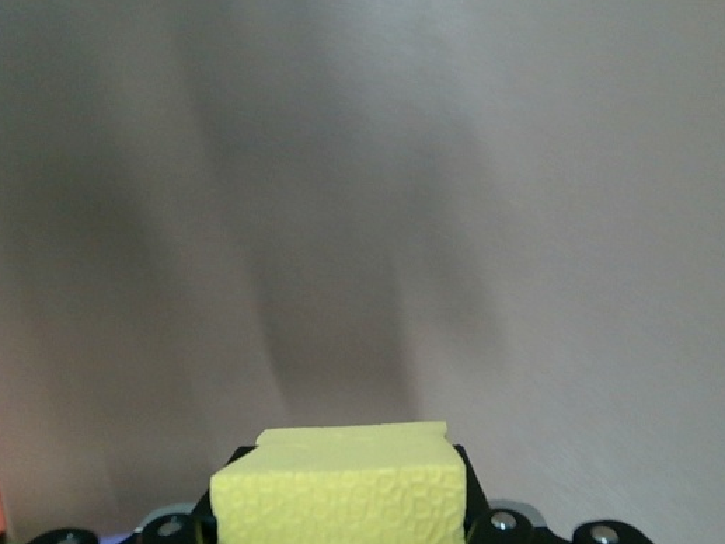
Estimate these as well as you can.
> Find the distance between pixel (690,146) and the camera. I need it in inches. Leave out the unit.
9.5
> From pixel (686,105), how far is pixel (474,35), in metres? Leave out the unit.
0.105
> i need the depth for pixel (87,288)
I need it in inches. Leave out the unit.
12.0
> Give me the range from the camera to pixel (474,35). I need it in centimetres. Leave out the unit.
26.5
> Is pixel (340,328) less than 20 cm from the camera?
no
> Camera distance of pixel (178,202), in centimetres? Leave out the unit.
29.5
